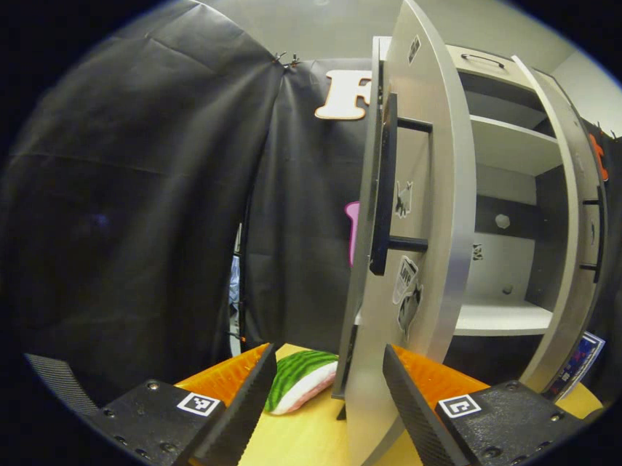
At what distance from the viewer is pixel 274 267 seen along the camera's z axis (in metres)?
0.77

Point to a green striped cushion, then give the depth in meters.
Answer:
(302, 378), 0.440 meters

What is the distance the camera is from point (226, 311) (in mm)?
713

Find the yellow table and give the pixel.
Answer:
(305, 454)

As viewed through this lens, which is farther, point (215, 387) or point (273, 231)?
point (273, 231)

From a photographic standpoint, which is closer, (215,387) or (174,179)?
(215,387)

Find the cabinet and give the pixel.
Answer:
(509, 199)

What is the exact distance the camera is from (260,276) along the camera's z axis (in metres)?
0.76

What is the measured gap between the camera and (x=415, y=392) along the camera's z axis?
0.06 meters

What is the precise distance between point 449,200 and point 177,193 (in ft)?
1.79

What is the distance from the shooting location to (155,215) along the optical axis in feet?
1.41

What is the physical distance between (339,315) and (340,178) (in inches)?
20.02

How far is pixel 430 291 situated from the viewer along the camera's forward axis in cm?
10.9

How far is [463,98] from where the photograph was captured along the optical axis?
0.10 m

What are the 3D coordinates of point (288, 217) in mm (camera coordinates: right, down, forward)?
(-76, -61, 774)

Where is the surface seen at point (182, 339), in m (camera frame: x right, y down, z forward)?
(-0.359, 0.319, 0.503)

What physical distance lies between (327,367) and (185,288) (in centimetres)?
42.6

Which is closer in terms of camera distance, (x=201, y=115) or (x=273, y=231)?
(x=201, y=115)

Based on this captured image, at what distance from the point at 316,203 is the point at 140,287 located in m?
0.58

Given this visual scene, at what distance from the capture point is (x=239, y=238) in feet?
2.48
